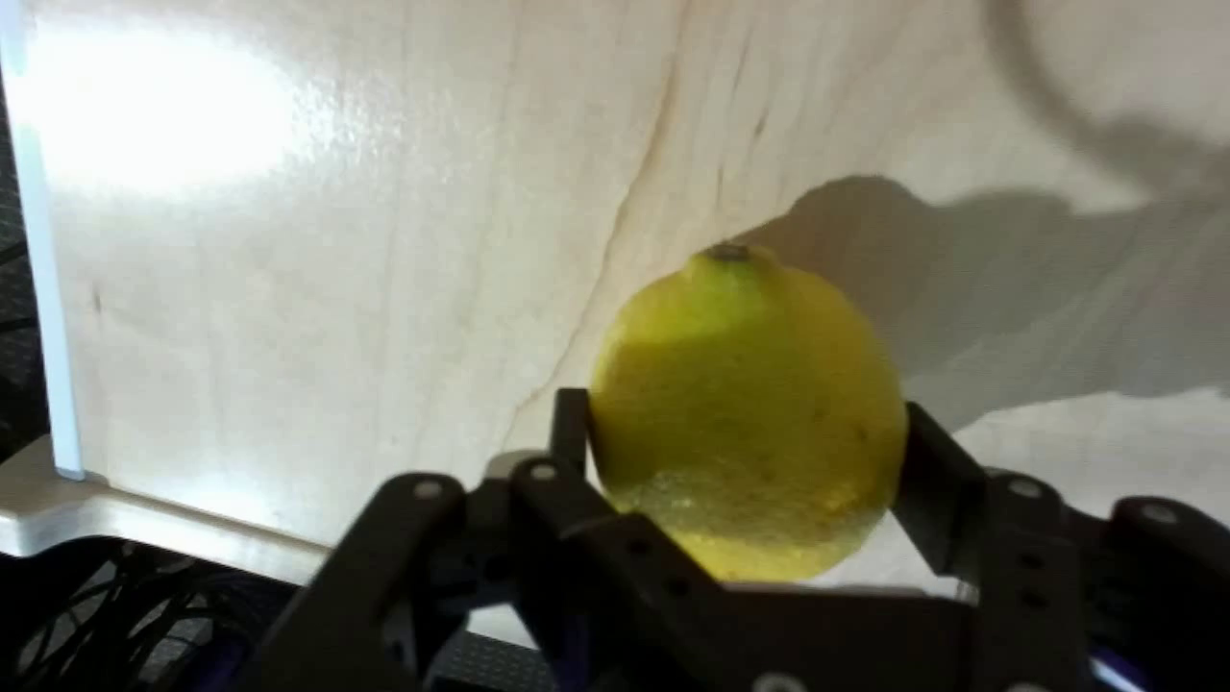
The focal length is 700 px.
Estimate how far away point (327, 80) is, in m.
0.167
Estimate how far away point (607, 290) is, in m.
0.186
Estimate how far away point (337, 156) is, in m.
0.176
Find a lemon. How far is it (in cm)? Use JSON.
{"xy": [750, 409], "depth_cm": 13.3}
